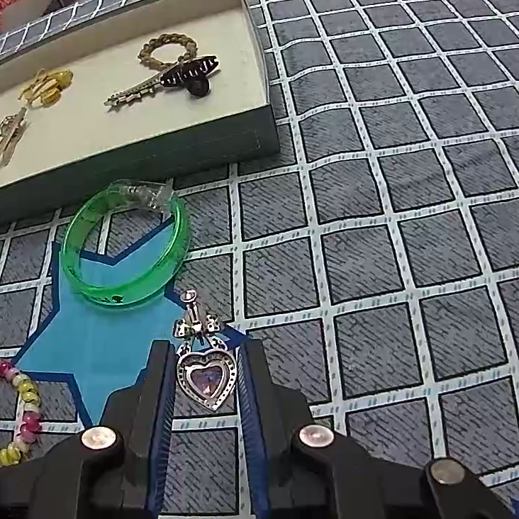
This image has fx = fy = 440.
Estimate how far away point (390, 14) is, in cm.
29.4
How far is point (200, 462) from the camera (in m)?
0.17
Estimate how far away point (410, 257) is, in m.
0.19
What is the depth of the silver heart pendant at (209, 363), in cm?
14.0
